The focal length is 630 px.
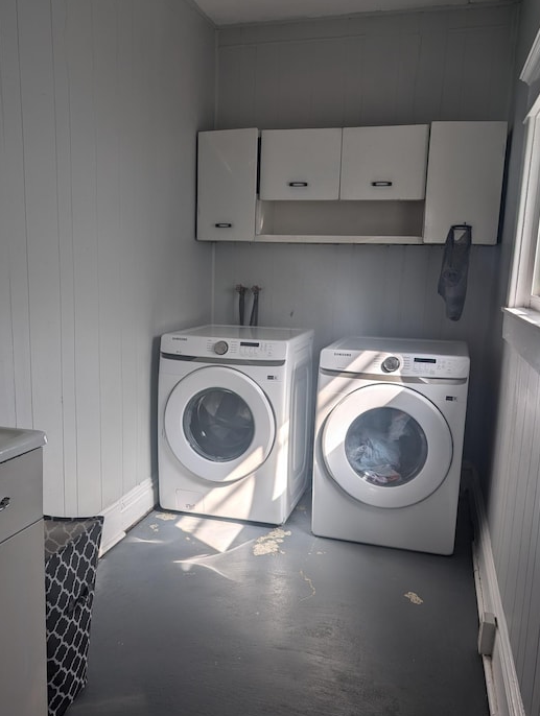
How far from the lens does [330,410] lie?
9.33 feet

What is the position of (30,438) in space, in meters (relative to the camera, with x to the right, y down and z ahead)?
(-0.55, 0.19, 1.42)

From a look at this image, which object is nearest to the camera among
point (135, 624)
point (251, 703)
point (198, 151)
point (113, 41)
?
point (251, 703)

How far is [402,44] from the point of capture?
11.3 feet

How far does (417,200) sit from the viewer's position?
3393mm

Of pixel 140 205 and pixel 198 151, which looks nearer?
pixel 140 205

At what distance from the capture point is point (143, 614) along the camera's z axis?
7.16ft

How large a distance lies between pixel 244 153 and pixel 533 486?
2.41 meters

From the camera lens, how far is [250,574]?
2.52m

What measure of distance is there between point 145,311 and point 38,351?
87 cm

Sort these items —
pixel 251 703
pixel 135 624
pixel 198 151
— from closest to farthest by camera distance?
pixel 251 703 → pixel 135 624 → pixel 198 151

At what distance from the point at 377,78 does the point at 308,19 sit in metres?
0.51

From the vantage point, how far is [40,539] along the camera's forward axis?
1.48m

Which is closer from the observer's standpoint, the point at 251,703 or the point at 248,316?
the point at 251,703

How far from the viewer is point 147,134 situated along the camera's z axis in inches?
114

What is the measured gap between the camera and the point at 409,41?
3439 mm

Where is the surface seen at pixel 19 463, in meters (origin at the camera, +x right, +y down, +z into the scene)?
(-0.56, 0.24, 1.38)

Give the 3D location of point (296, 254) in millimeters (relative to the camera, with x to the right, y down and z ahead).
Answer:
(151, -604, 3709)

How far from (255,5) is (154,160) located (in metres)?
1.11

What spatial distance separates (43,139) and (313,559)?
195 cm

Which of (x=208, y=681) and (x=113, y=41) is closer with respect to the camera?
(x=208, y=681)

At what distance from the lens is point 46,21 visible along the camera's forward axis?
2127 millimetres

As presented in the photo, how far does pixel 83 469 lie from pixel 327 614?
3.61 feet
